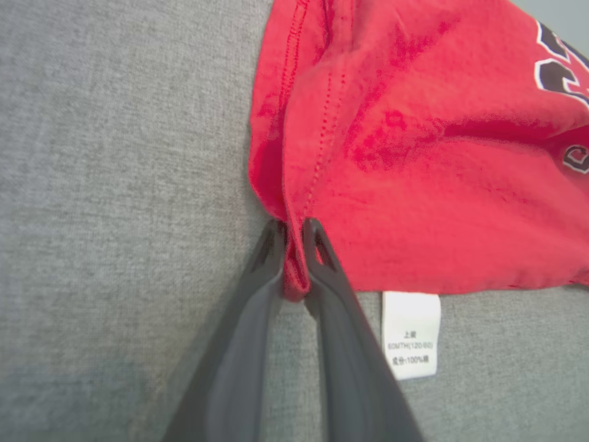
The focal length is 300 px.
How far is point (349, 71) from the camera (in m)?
0.118
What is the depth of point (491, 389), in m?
0.127
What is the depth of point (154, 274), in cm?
8.4
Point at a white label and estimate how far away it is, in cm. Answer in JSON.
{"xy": [409, 335], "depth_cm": 11.5}
